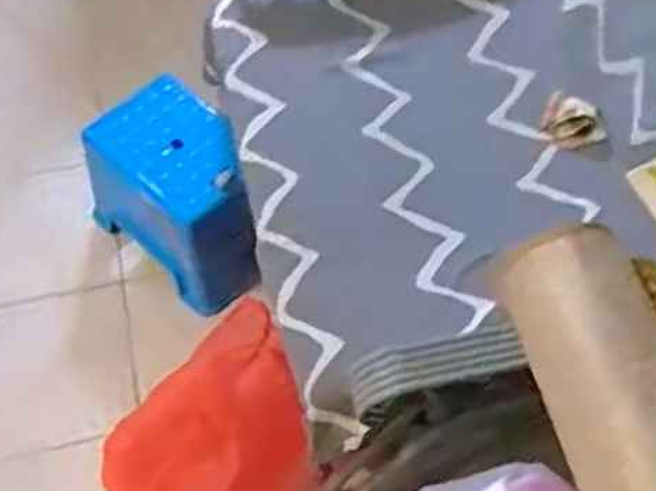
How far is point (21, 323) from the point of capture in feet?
5.359

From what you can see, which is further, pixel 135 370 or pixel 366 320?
pixel 135 370

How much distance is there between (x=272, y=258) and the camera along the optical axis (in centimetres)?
125.1

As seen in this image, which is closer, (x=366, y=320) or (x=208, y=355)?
(x=366, y=320)

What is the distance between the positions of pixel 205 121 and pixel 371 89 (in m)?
0.297

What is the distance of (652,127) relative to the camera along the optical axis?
1211mm

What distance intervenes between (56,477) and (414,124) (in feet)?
2.580

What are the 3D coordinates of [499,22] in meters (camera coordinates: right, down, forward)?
(0.284, -0.369, 1.463)

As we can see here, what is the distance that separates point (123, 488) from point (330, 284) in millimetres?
460

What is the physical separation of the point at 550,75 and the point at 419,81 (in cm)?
20.5

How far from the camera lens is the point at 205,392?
4.357 ft

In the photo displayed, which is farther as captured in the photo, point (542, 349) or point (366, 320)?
point (366, 320)

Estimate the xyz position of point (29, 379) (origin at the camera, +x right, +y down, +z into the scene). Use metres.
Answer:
(-0.524, 0.235, 1.613)

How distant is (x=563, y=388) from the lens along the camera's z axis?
0.682m

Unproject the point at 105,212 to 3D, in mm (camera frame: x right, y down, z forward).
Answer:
(-392, -60, 1601)

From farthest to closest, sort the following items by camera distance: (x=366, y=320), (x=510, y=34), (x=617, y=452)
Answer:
(x=510, y=34), (x=366, y=320), (x=617, y=452)

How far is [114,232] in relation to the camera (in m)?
1.613

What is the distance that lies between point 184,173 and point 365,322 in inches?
19.52

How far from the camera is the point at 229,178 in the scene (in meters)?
1.500

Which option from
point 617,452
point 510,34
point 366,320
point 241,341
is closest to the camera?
point 617,452

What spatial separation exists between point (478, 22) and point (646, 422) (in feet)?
3.194

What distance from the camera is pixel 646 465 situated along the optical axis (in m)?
0.632

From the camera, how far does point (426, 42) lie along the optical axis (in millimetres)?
1459
